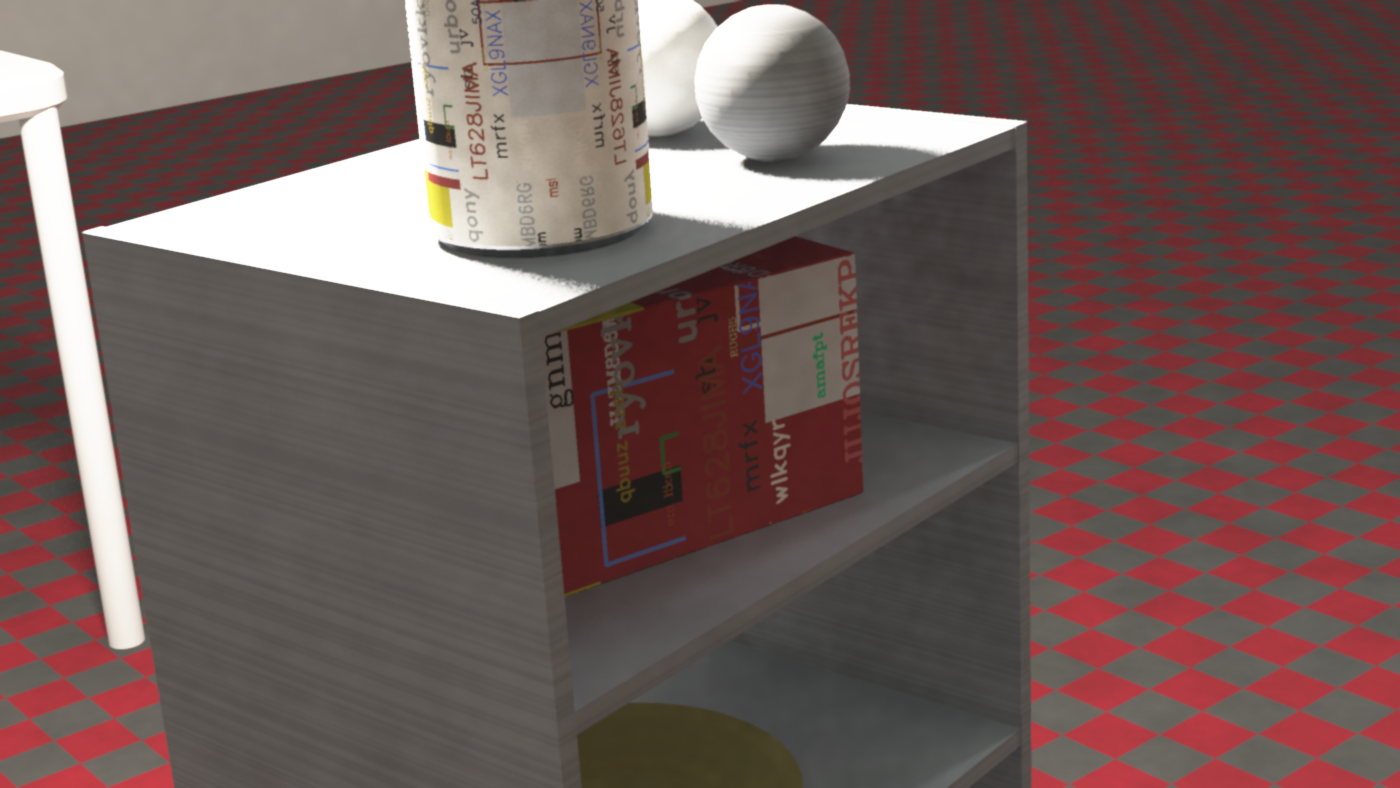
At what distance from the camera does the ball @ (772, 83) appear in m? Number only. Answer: 0.72
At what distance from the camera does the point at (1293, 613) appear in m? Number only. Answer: 1.56
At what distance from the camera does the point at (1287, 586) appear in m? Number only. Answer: 1.60
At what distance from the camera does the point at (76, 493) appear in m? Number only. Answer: 1.95
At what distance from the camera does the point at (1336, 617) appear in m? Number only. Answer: 1.55
